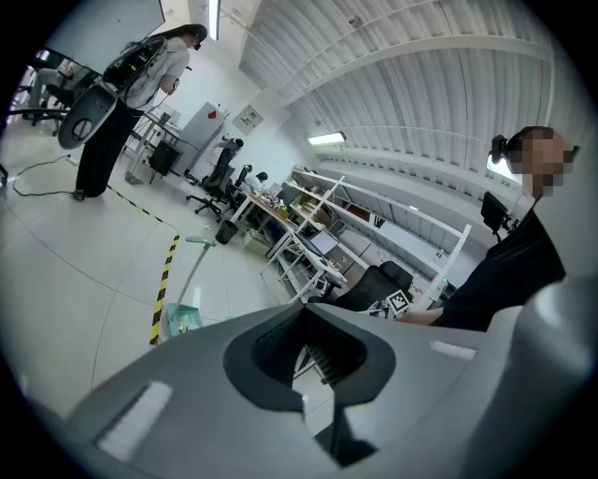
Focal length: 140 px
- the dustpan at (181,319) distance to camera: 0.64 m
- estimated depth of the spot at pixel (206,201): 2.05 m
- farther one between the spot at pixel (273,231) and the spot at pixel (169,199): The spot at pixel (273,231)
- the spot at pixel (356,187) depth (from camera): 2.09 m
